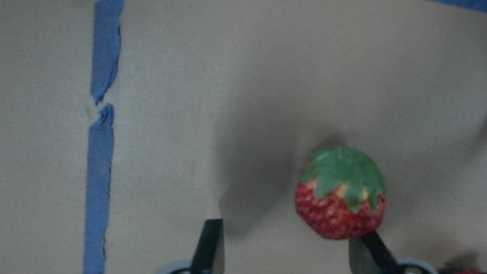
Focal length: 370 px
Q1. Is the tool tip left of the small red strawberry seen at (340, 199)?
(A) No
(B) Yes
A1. B

